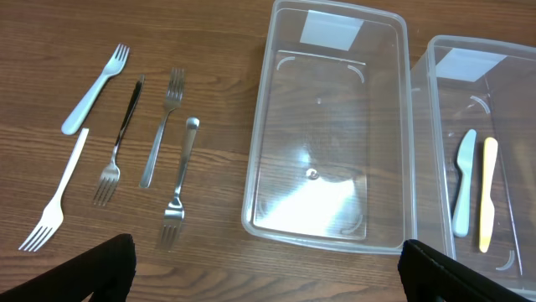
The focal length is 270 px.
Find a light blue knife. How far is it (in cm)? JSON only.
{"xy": [466, 152], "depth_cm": 41.3}
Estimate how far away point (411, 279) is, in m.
0.088
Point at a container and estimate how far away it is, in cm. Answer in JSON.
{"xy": [473, 74], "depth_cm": 43.0}
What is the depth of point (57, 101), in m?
0.397
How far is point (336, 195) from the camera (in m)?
0.388
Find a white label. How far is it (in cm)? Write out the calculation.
Position in the image: (330, 29)
Edge pixels: (304, 26), (356, 35)
Size in the image = √((356 - 304)² + (35 - 26)²) = 53 px
Actual size ≈ 8.0 cm
Distance = focal length · actual size / size in the image = 270 · 8.0 / 53 = 40.8 cm
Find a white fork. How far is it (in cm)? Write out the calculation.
Position in the image: (114, 66)
Edge pixels: (66, 134), (127, 47)
Size in the image = √((127 - 66)² + (134 - 47)²) = 106 px
Actual size ≈ 16.4 cm
Distance = focal length · actual size / size in the image = 270 · 16.4 / 106 = 41.8 cm
